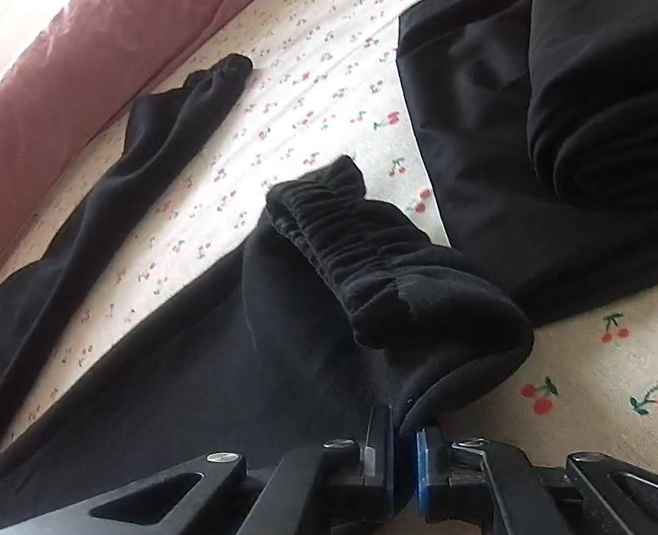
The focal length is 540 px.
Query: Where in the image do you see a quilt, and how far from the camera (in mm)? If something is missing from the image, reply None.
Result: (44, 71), 631 mm
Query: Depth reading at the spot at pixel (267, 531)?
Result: 66 mm
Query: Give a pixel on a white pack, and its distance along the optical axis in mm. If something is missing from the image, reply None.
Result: None
